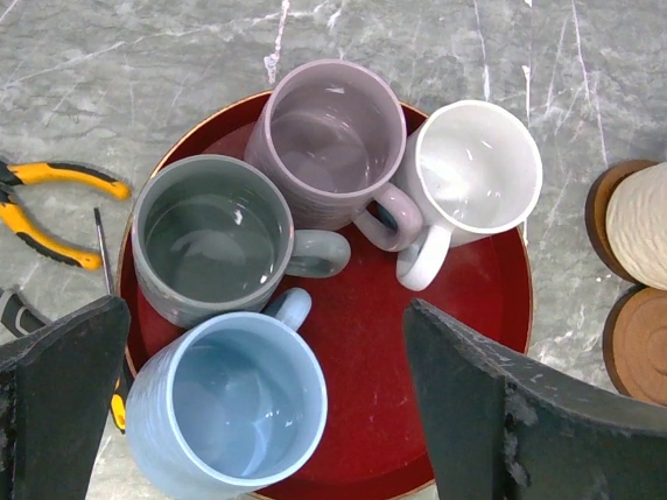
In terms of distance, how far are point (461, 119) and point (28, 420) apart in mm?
313

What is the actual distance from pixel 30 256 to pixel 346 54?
293 millimetres

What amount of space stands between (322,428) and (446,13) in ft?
1.211

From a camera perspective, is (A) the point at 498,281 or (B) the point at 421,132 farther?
(A) the point at 498,281

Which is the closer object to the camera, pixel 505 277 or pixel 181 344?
pixel 181 344

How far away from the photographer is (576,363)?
0.427m

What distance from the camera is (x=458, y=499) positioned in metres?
0.107

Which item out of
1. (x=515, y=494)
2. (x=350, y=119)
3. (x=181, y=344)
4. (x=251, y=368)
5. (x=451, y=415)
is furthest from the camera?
(x=350, y=119)

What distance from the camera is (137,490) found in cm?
32.8

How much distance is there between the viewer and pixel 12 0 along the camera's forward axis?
0.357m

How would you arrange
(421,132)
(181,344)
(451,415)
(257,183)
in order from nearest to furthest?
(451,415) < (181,344) < (257,183) < (421,132)

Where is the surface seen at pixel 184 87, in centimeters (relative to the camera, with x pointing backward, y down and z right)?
(-38.0, -12.6, -11.6)

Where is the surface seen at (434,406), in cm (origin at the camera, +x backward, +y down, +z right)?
(-12.2, 3.7, 2.4)

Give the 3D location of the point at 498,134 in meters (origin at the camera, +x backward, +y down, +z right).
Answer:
(-0.348, -0.077, 0.109)

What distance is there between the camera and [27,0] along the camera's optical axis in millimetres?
360

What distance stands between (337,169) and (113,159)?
169mm

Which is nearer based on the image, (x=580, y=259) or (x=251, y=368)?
(x=251, y=368)

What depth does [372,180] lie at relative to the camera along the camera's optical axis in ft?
1.146

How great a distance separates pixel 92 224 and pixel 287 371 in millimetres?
175

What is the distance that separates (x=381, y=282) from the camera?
392mm

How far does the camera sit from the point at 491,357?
10.0 cm

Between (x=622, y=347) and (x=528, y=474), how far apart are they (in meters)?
0.407

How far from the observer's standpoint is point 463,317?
1.325ft
